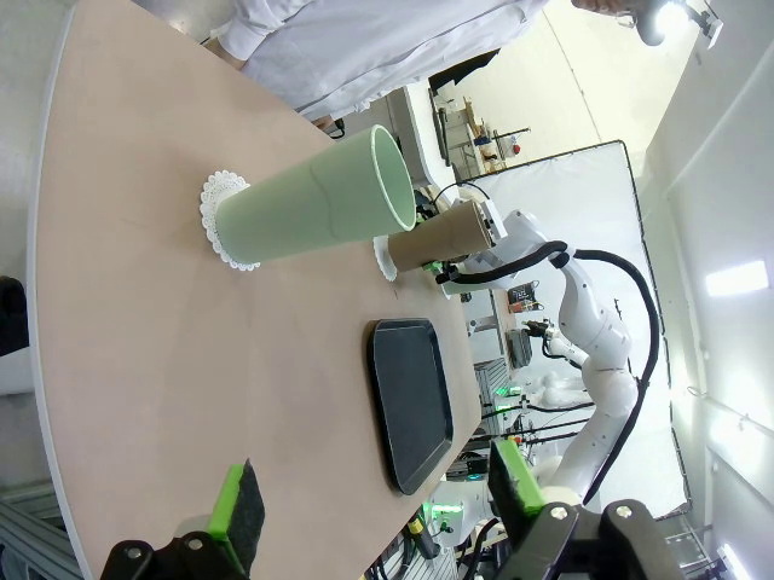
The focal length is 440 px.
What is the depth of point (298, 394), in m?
0.43
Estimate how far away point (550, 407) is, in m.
2.34
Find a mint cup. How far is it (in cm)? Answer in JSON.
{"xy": [351, 193], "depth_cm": 30.6}
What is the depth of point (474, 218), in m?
0.68
